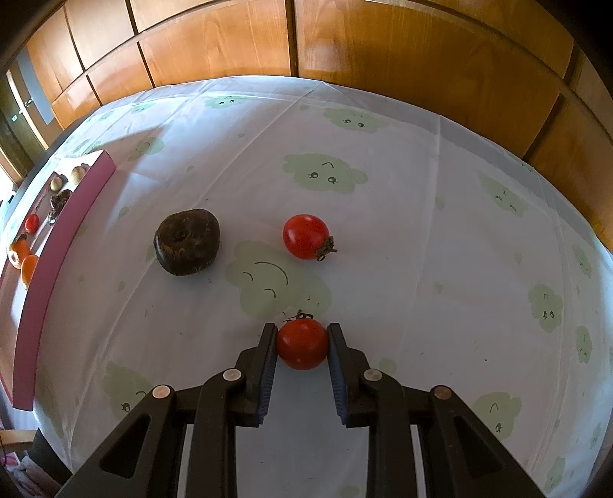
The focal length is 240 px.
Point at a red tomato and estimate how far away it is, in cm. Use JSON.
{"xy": [302, 344], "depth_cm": 10.3}
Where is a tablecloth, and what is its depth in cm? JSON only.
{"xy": [422, 238], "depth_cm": 14.9}
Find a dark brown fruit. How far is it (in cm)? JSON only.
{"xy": [187, 241], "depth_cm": 12.4}
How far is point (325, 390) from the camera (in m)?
0.111
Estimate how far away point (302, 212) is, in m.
0.158
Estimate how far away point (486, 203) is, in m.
0.164
